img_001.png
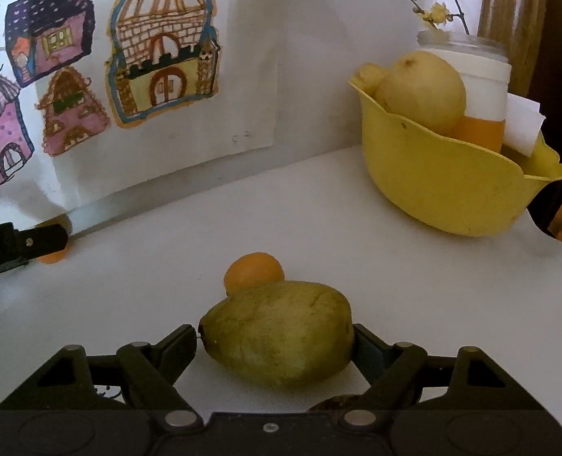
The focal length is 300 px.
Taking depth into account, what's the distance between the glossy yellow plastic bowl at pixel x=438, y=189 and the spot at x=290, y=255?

0.118 m

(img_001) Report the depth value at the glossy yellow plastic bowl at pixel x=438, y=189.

0.197 m

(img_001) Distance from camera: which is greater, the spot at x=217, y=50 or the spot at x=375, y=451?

the spot at x=217, y=50

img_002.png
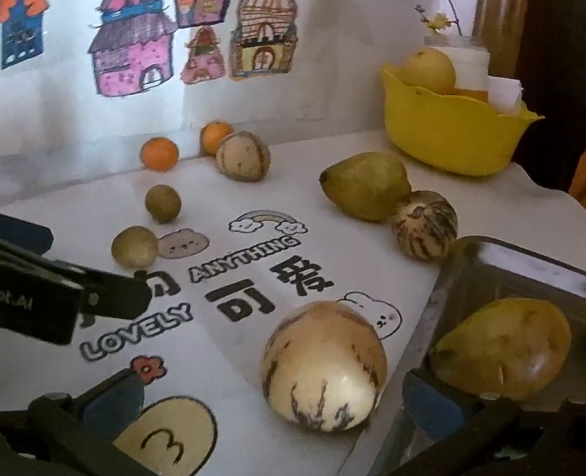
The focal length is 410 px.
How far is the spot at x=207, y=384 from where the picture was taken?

0.177 m

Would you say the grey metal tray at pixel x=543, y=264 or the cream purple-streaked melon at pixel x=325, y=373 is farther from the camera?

the grey metal tray

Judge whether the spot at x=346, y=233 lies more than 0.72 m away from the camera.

no

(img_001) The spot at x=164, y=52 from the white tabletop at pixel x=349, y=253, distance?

0.195 m

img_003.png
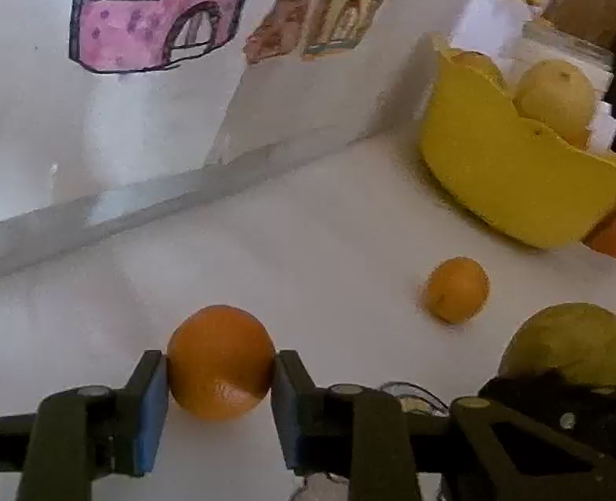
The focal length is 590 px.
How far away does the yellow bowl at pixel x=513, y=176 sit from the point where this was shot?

0.394 m

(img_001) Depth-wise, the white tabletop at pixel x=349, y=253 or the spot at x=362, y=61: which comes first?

the white tabletop at pixel x=349, y=253

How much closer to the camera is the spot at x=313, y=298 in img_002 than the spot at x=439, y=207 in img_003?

0.185 m

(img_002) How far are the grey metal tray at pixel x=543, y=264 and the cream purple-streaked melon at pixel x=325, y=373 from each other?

0.241 m

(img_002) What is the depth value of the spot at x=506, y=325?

0.167 m

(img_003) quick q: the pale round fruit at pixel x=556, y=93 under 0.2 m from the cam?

no

